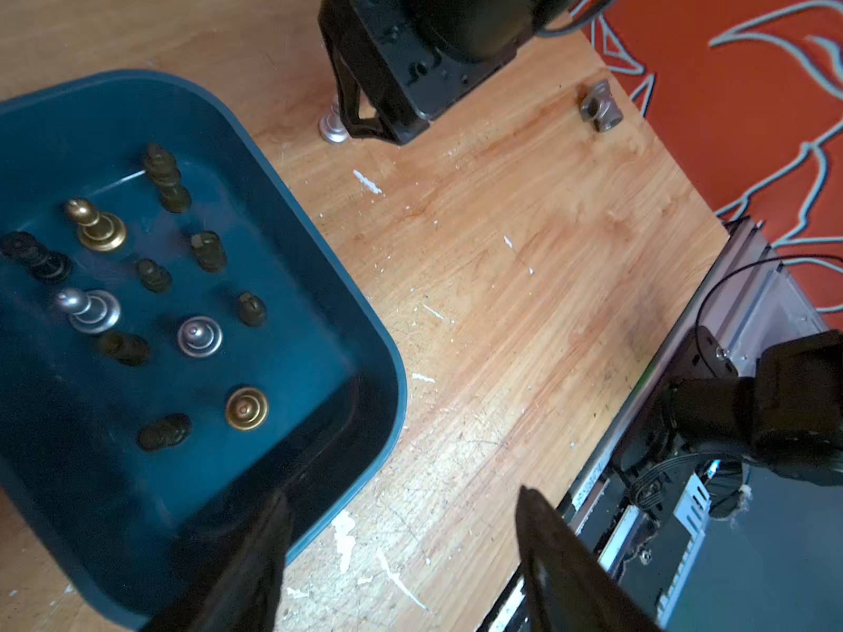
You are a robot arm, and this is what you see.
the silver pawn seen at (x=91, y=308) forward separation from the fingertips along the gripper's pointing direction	11.4 cm.
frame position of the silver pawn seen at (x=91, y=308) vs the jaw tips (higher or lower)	Higher.
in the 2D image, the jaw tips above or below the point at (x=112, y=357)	Below.
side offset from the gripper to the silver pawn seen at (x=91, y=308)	17.1 cm to the left.
